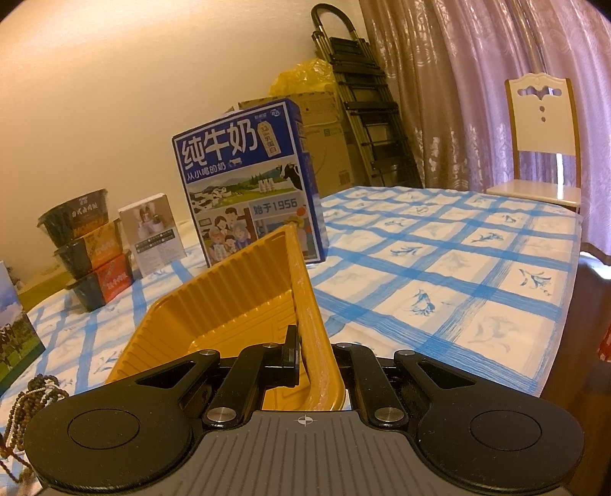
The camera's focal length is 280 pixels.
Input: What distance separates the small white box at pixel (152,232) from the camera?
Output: 63.0 cm.
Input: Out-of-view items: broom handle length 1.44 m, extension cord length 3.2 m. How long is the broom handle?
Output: The broom handle is 1.44 m long.
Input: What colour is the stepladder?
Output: The stepladder is mostly black.
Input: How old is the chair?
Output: I can't tell the chair's age from the photo.
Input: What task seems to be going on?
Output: The gripper seems to be picking up or moving a plastic container at a table.
